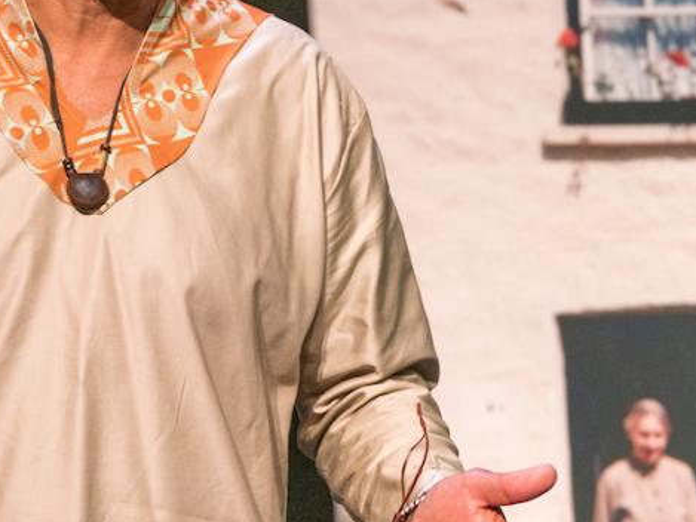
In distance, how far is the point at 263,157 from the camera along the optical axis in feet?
5.58

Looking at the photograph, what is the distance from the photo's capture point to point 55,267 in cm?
156

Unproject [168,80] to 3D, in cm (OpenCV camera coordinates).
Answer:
(-16, -16, 171)

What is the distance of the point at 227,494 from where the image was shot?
1.56 metres

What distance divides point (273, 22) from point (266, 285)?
0.93ft

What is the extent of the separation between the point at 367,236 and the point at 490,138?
4.72 ft

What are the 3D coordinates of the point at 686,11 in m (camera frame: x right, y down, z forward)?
(0.56, -0.42, 3.25)

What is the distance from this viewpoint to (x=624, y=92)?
3.21 meters

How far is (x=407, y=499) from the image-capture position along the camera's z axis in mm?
1575

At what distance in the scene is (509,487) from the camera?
1465mm

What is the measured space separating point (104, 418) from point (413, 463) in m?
0.26

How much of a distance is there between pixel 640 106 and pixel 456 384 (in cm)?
55

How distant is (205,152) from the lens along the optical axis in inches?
65.4

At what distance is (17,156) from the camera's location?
161 centimetres

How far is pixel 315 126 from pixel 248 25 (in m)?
0.12

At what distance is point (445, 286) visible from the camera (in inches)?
122

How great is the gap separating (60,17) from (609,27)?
1.64 meters

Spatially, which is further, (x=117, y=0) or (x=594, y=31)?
(x=594, y=31)

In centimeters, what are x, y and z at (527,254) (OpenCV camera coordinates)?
(29, -1, 314)
